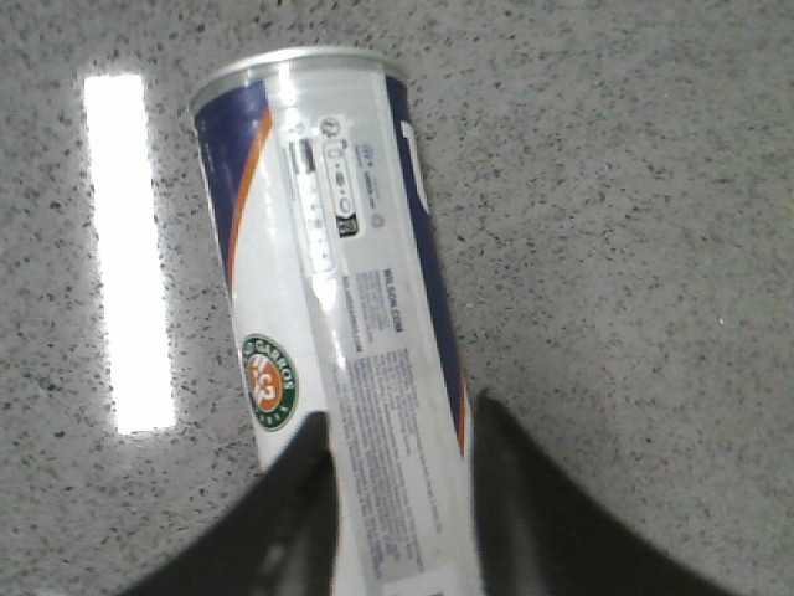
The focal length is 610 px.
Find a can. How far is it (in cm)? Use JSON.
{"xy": [320, 211], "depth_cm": 17.7}
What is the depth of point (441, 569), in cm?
18.1
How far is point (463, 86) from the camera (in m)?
0.262
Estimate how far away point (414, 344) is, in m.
0.187
